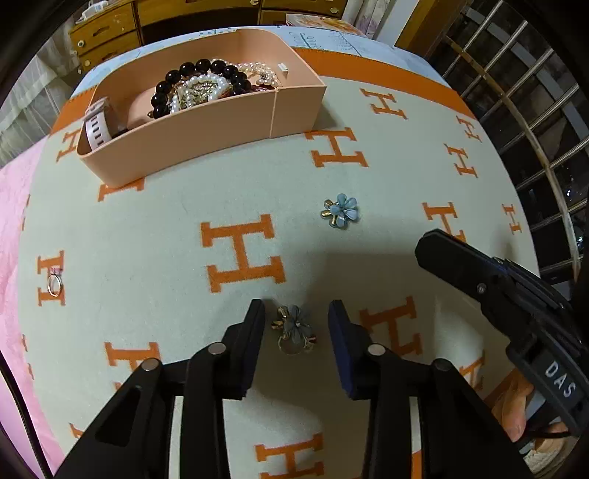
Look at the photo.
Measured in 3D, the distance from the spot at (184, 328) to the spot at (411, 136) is 26.0 cm.
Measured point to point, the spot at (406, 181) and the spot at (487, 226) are 12.4 cm apart.
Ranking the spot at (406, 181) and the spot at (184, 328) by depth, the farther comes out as the spot at (406, 181).
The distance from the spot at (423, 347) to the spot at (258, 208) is 15.6 cm.
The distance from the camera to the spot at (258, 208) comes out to 14.4 cm.
